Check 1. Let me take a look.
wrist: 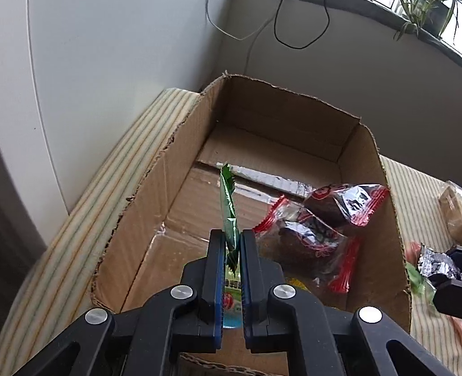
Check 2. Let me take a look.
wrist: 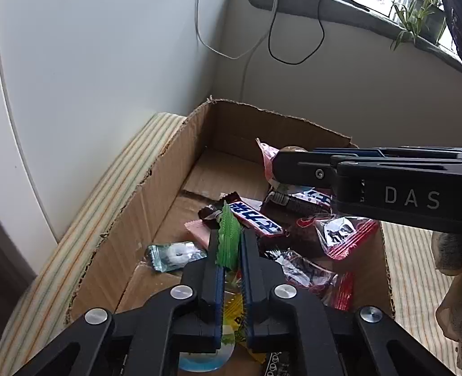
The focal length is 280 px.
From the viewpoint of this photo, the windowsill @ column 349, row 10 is 52 cm away.
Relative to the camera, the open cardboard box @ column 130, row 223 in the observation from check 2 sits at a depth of 17 cm.
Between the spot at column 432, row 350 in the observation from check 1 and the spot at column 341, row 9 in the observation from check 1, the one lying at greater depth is the spot at column 341, row 9 in the observation from check 1.
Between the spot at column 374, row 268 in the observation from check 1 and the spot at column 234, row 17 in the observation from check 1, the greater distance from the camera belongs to the spot at column 234, row 17 in the observation from check 1.
